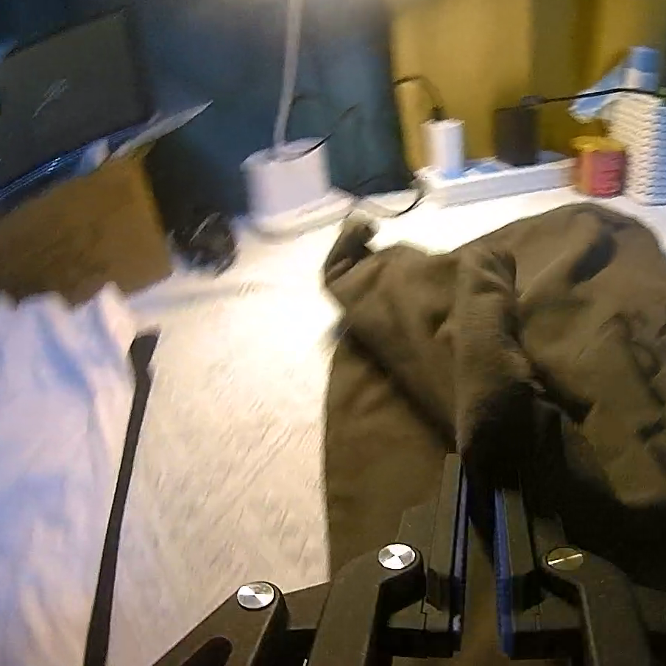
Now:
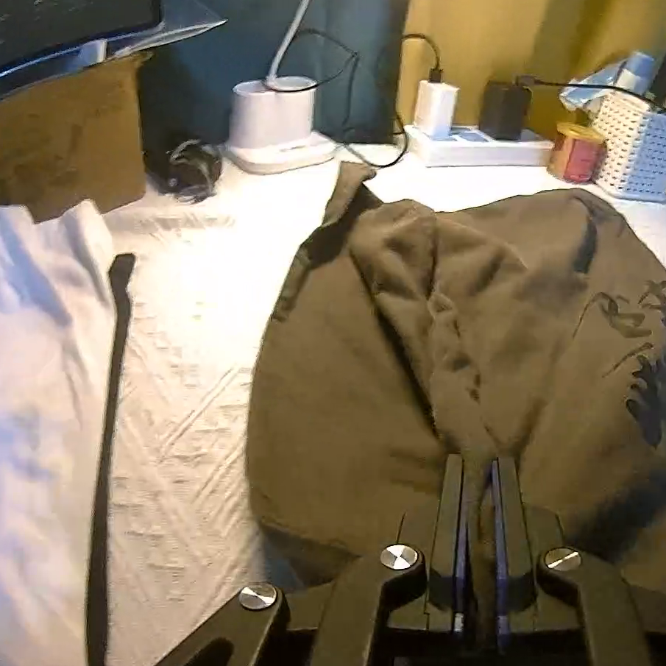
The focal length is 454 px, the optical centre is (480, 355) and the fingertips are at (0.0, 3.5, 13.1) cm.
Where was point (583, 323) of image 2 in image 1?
[595, 347]
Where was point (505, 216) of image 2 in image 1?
[505, 243]
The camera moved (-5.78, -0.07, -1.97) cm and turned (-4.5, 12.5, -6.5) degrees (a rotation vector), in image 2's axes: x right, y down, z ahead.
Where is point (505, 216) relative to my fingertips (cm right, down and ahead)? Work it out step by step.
Match in image 1: (505, 243)
Lens distortion: small
With the camera's turn undone = (505, 243) rotated by (4.5, -12.5, 6.5) degrees = (420, 201)
Shift in x = 420 − 505 = -85 px
Pixels from centre = 420 − 480 = -60 px
Depth = (focal length × move right − pixels from centre × move ahead) / shift = (454 × (-5.78) − (-60) × (-1.97)) / (-85) = (-2624.12 − 118.2) / (-85) = -2742.32 / (-85) = 32.3 cm
Right of the camera ≈ 1.8 cm
Down from the camera ≈ -10.2 cm
From the fingertips = (right, down, depth) − fingertips = (1.8, -10.2, 32.3) − (0.0, 3.5, 13.1) = (1.8, -13.7, 19.2) cm
Between the fingers? no
